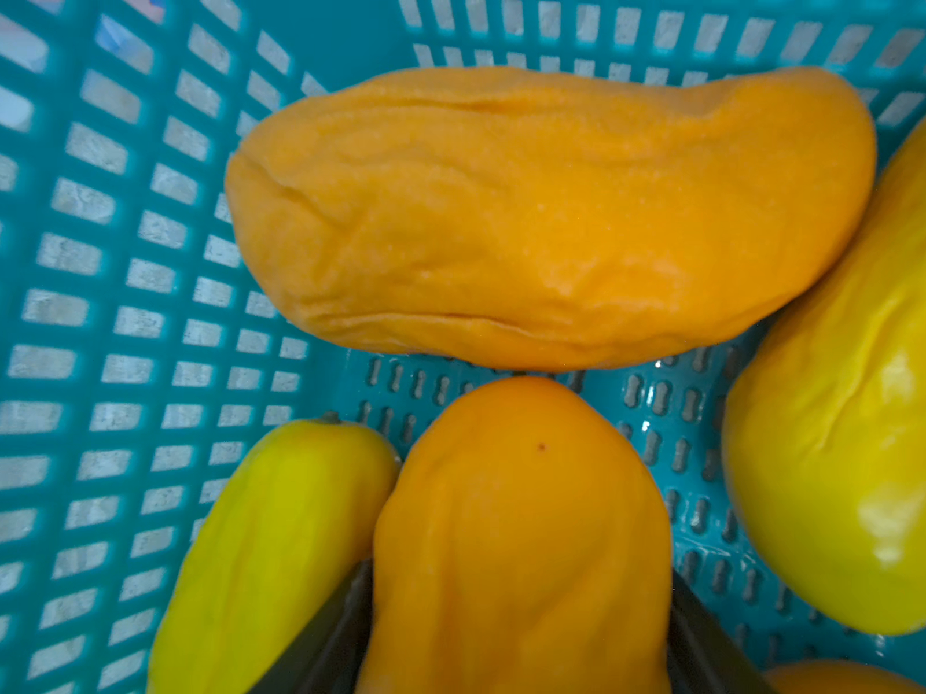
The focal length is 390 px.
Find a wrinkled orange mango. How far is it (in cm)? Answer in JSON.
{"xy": [523, 531], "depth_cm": 6.6}
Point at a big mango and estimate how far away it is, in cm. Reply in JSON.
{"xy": [897, 439], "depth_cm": 7.1}
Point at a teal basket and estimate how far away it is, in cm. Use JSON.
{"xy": [137, 365], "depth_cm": 9.8}
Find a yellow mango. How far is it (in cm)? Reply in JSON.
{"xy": [283, 538], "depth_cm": 9.0}
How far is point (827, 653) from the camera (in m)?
0.111
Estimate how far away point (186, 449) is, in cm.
10.8
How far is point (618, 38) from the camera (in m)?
0.107
